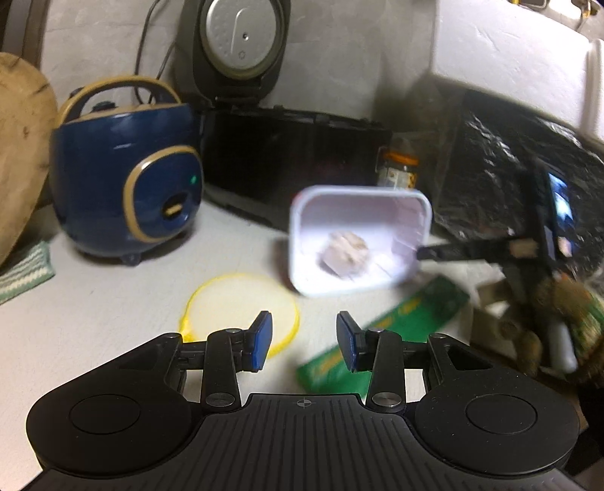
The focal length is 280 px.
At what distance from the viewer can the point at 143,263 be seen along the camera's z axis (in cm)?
32.4

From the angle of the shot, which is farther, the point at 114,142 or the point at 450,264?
the point at 450,264

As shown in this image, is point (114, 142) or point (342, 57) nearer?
point (114, 142)

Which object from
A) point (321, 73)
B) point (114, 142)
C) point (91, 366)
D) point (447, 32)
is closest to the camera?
point (91, 366)

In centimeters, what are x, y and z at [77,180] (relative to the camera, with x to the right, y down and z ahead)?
(-23.5, -7.2, 21.9)

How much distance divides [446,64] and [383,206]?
25.6cm

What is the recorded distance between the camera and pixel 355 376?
0.212 metres

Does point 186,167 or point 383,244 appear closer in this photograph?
point 186,167

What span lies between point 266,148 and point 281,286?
0.191 metres

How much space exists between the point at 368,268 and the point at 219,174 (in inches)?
10.94

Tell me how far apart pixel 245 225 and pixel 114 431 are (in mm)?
408

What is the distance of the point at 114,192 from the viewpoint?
237 millimetres

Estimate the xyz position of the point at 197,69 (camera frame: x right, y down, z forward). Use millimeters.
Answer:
(-180, -308, 389)

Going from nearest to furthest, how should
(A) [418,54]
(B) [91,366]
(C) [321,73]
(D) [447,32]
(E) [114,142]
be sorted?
1. (B) [91,366]
2. (E) [114,142]
3. (D) [447,32]
4. (A) [418,54]
5. (C) [321,73]

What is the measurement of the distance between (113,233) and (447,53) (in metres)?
0.505

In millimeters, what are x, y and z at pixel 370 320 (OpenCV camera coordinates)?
(71, 75, 287)

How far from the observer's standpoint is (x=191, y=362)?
87 mm

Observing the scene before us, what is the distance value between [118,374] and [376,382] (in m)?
0.072

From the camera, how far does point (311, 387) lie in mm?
203

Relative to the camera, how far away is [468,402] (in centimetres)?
5.3

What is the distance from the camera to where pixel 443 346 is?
83mm

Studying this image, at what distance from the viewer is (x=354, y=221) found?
320 mm

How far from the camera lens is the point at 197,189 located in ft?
1.062
